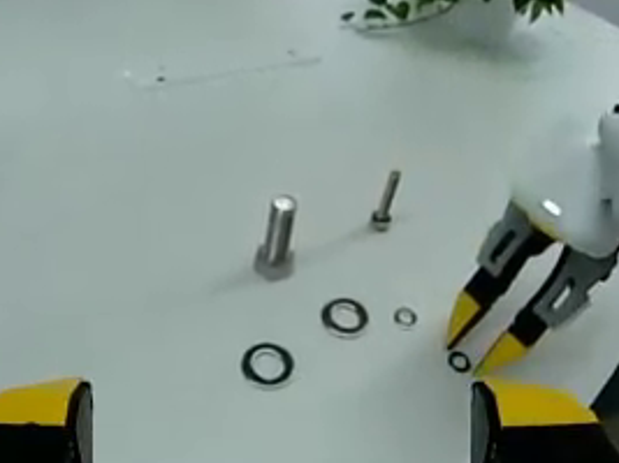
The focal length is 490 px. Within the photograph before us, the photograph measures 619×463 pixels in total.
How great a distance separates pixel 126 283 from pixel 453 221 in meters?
0.313

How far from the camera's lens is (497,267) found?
1.068 feet

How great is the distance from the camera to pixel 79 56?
60.9cm

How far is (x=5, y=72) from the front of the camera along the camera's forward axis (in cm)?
54.6

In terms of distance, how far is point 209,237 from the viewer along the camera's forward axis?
15.91 inches

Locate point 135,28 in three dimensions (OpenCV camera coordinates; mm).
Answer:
(-279, -324, 708)

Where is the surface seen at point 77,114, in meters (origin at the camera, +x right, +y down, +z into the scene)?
(-0.263, -0.129, 0.503)

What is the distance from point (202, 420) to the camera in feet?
0.939

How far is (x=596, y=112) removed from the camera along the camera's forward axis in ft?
2.652

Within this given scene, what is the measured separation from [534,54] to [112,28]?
896 mm

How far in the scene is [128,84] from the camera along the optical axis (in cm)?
57.0

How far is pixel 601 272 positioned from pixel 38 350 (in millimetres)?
373

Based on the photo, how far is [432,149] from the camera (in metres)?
0.578

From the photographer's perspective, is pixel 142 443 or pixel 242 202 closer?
pixel 142 443

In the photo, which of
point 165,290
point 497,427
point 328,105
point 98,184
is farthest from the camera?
point 328,105

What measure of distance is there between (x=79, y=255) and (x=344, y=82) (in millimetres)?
454

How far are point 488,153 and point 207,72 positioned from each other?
1.267ft

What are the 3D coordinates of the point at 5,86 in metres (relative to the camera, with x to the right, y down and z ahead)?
(-0.388, -0.178, 0.522)

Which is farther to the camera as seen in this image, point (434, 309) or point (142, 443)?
point (434, 309)

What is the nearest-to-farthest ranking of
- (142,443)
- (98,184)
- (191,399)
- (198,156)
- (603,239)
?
(603,239) < (142,443) < (191,399) < (98,184) < (198,156)

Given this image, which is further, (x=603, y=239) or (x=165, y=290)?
(x=165, y=290)

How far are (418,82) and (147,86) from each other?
0.406 metres

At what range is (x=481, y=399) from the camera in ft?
0.339
